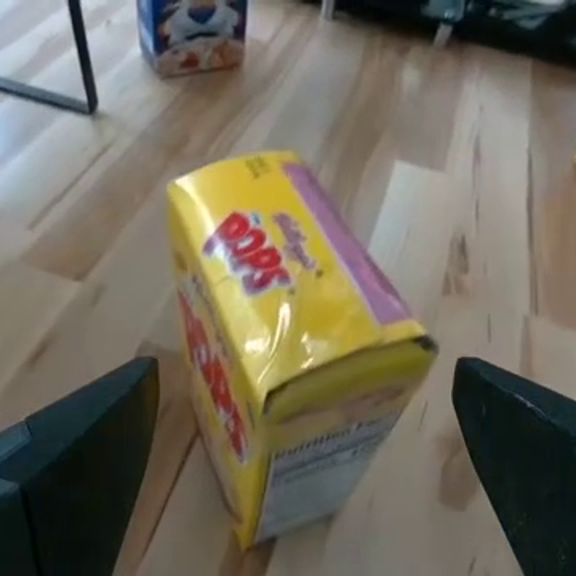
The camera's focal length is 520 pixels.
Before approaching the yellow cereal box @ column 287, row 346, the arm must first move 0.6 cm to the left and 0.9 cm up.
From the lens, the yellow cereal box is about 10.6 cm away.
